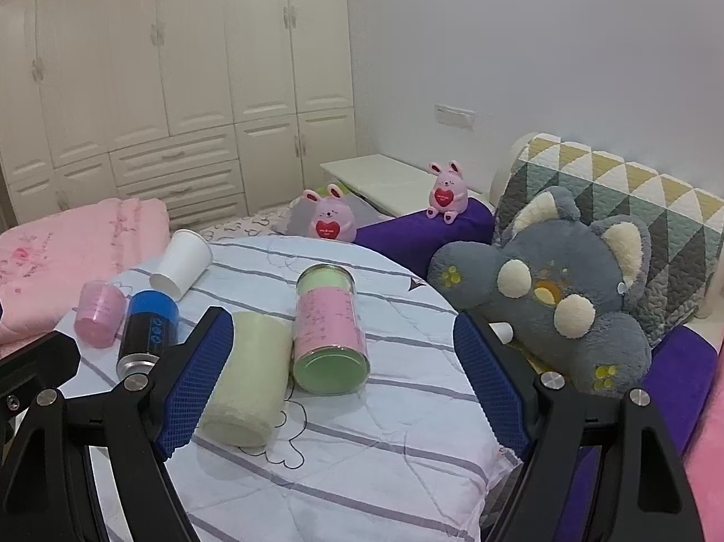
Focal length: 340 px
If a pointer landed on the pink-labelled green can at [330, 363] when it was meant for the blue-and-black can at [151, 323], which direction would correct it, right or left?
Left
If you cut the photo vertically between the white paper cup at [185, 260] and the pink-labelled green can at [330, 363], would the pink-labelled green can at [330, 363] be on the right-hand piece?
Yes
A curtain drawn across the picture starting from the left side would cover which first, the grey plush toy at [562, 280] or the white paper cup at [185, 260]?
The white paper cup
If the photo were cut along a vertical line running between the blue-and-black can at [151, 323] and the grey plush toy at [562, 280], which piece would hold the grey plush toy at [562, 280], the right or left one?
Right
If the two were slid sideways, each keeping its distance from the camera, until they overlapped in the picture, which of the grey plush toy at [562, 280] or the pink-labelled green can at [330, 363] would be partly hidden?
The grey plush toy
